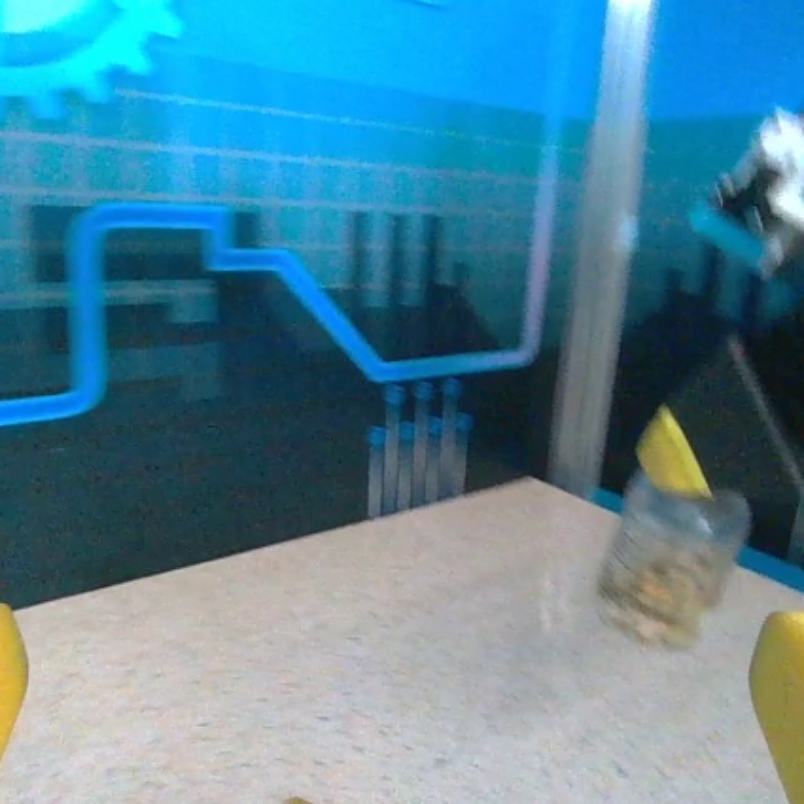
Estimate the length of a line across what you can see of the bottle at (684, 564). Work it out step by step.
Actual size ≈ 4.9 cm
Edge pixels: (614, 542), (727, 578)
Size in pixels = √((727 − 614)² + (578 − 542)²) = 119 px
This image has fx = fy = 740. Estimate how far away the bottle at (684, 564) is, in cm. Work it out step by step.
Distance = focal length × actual size / size in pixels = 740 × 4.9 / 119 = 30.5 cm
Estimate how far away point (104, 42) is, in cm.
49.7
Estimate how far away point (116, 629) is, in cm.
52.3
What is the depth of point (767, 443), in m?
0.268
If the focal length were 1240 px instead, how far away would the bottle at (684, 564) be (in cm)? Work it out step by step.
Distance = focal length × actual size / size in pixels = 1240 × 4.9 / 119 = 51.1 cm
